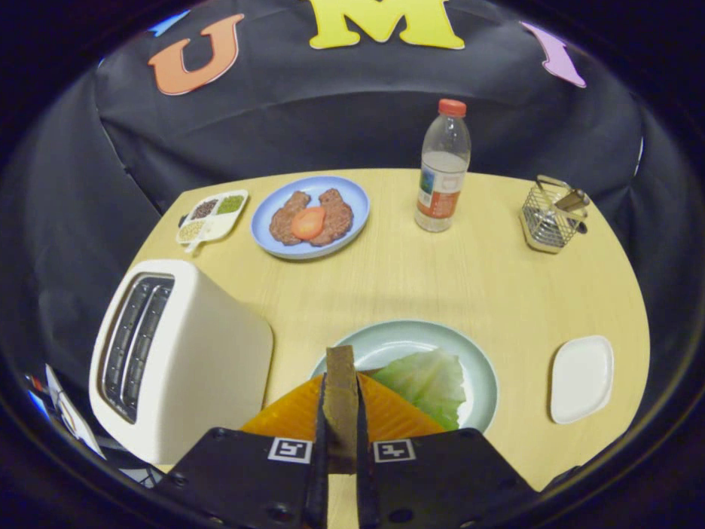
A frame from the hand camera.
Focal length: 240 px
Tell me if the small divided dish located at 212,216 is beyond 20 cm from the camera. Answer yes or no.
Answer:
yes
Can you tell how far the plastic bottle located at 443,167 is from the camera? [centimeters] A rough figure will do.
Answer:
approx. 27 cm
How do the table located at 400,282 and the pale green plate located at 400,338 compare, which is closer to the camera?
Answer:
the pale green plate
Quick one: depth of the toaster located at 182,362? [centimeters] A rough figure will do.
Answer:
approx. 12 cm
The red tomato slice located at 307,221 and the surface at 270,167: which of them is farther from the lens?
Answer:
the surface at 270,167
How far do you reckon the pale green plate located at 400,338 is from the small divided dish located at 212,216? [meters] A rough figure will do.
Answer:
approx. 0.44 m
